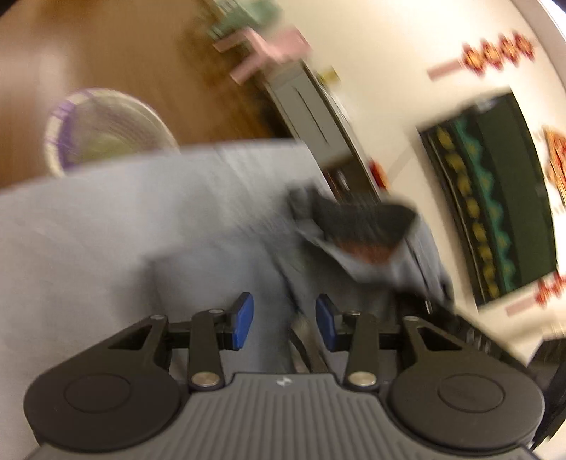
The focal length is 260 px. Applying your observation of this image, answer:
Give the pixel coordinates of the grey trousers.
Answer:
(226,255)

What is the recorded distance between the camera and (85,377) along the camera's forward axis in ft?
0.164

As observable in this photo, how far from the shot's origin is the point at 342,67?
1545 mm

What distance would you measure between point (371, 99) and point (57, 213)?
1887 millimetres

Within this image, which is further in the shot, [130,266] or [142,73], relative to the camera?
[142,73]

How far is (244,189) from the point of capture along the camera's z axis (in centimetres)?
32.0

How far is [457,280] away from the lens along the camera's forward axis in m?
1.699

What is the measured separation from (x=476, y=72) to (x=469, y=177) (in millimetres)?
781

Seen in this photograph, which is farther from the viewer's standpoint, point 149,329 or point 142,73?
point 142,73

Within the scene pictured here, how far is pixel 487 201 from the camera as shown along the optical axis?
1.362 meters

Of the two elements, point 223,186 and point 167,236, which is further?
point 223,186

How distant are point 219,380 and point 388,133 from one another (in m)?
1.874

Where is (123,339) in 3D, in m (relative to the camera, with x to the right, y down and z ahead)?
(-0.053, 0.032, 0.072)

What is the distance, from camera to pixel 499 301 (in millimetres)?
1493

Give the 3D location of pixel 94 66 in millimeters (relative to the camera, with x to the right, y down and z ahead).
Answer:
(-700, -653, 619)

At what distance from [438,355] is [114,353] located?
3.79 inches

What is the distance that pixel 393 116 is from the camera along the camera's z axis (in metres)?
1.543

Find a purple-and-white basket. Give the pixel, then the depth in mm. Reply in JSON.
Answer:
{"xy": [103, 127], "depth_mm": 393}

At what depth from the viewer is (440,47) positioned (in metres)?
1.201
